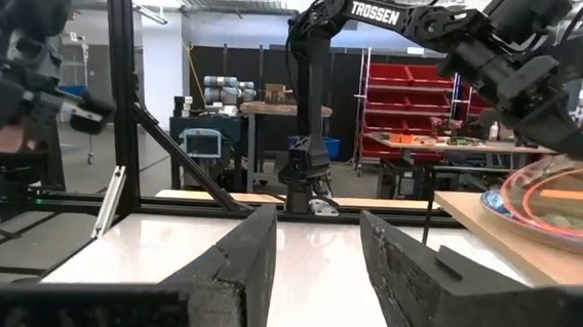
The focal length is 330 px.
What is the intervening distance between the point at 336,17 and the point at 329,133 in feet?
12.912

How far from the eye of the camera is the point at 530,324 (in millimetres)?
42

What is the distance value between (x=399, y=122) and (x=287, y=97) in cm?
141.0

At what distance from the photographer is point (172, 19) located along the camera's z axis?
15.104 feet

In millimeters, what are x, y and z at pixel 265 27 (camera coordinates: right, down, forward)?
(-383, -1978, 4761)

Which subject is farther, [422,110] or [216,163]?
[422,110]

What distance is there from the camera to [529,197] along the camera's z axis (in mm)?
363

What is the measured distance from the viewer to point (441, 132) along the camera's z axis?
323.4 cm

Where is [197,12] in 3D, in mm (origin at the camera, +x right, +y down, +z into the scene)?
(-1373, -2201, 4748)

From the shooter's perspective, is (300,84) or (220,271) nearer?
(220,271)

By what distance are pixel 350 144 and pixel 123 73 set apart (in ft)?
12.879

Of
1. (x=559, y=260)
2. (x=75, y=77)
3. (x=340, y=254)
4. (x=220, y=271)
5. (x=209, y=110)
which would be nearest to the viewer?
(x=220, y=271)

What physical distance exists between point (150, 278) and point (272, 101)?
2937 mm

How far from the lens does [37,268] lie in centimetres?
205.1

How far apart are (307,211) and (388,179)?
98.76 inches

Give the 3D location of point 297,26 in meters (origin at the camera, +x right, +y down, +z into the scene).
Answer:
(0.010, -0.256, 0.613)

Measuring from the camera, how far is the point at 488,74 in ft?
1.349

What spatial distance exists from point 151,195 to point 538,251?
0.721 m

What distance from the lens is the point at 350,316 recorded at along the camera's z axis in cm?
40.6

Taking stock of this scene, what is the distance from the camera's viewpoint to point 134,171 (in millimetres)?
668

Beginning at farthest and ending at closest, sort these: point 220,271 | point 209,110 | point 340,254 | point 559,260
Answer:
point 209,110 → point 340,254 → point 559,260 → point 220,271

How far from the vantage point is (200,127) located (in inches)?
104.49

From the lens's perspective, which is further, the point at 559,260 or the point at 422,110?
the point at 422,110
